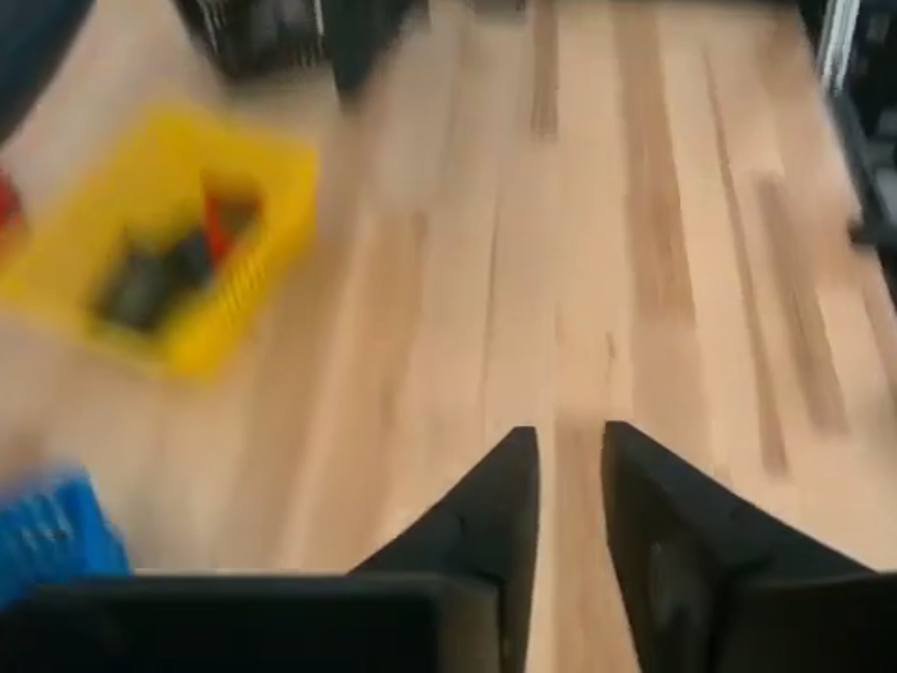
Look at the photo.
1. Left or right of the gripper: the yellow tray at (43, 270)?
left
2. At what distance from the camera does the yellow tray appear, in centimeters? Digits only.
32.3
